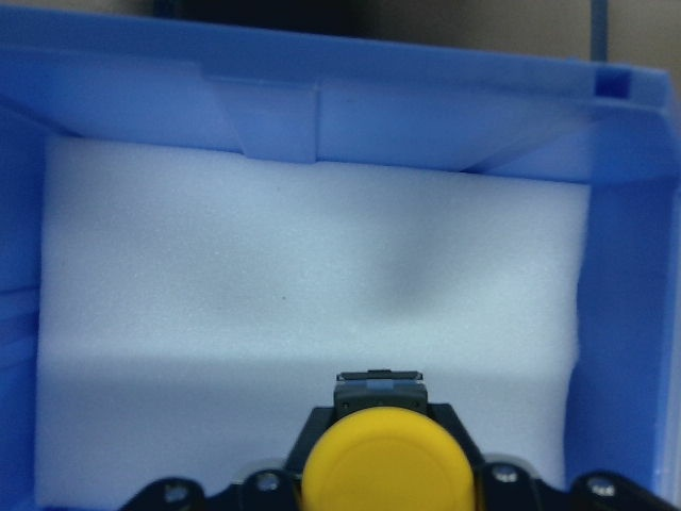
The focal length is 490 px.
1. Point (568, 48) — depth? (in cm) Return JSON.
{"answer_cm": 27.4}
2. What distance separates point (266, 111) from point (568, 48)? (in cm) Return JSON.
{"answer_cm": 20.2}
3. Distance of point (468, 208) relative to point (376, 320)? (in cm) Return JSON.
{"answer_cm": 7.4}
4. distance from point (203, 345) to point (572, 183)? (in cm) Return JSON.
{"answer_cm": 20.3}
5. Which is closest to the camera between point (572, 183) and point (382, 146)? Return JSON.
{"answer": "point (382, 146)"}
